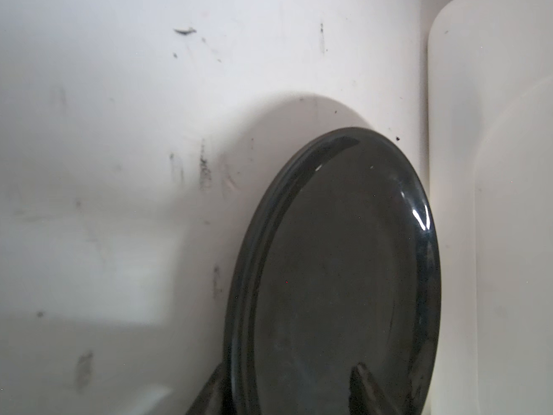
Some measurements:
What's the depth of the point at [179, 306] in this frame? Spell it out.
Three inches

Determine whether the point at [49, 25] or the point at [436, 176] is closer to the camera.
The point at [49, 25]

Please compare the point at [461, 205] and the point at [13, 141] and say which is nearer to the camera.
The point at [13, 141]

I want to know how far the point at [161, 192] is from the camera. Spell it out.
Three inches

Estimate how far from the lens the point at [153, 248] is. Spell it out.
Three inches

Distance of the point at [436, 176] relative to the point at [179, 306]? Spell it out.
Seven inches

